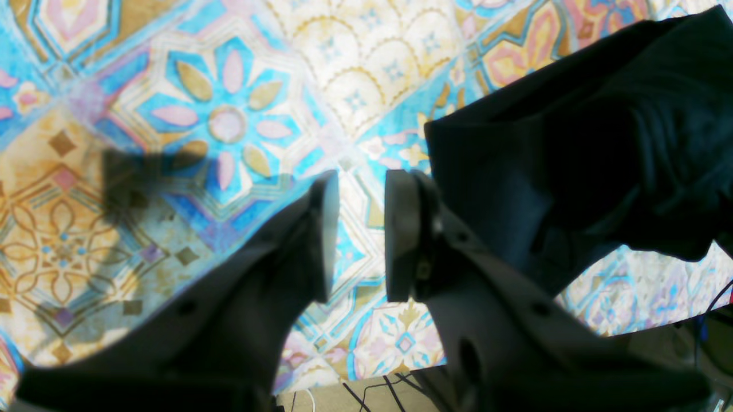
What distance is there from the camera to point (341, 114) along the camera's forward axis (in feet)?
0.55

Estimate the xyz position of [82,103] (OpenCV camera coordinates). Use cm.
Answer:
(-11.9, -4.4, 12.6)

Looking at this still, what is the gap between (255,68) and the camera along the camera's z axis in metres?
0.15

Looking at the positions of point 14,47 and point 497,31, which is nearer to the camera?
point 14,47

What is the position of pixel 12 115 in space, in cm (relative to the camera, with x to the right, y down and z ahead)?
(-14.2, -3.7, 12.0)

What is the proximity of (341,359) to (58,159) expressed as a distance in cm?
18.0

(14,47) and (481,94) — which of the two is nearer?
(14,47)

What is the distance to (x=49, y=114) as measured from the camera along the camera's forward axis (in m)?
0.12

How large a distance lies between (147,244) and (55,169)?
0.150ft

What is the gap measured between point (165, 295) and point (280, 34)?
0.14 meters

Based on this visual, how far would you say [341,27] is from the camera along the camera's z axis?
0.16 metres

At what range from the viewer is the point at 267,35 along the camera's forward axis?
0.15 meters

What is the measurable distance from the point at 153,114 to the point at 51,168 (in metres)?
0.04

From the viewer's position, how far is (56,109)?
12.4cm

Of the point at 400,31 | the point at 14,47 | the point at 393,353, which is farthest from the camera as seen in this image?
the point at 393,353

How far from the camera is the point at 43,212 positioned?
0.425 feet

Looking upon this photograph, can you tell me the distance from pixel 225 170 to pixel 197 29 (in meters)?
0.06

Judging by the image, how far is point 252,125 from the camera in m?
0.15

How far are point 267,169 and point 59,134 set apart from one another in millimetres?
83

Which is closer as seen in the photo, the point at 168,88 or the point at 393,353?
the point at 168,88

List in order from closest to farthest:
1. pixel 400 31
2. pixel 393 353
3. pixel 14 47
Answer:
pixel 14 47 → pixel 400 31 → pixel 393 353

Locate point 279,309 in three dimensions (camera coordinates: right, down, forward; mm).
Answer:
(-25, 27, 86)

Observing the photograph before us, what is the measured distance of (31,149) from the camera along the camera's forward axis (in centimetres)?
12.4
